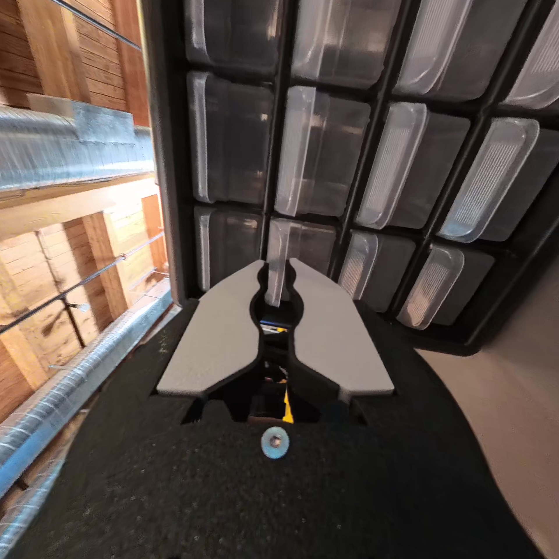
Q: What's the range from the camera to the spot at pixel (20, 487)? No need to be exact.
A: 2.4 metres
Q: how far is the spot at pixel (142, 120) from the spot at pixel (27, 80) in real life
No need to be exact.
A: 1.4 metres
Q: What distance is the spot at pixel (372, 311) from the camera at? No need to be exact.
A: 0.1 metres
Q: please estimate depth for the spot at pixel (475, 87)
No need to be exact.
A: 0.1 metres
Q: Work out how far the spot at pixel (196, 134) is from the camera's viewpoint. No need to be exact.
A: 0.1 metres
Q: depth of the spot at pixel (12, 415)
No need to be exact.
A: 2.1 metres
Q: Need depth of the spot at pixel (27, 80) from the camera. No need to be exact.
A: 2.2 metres
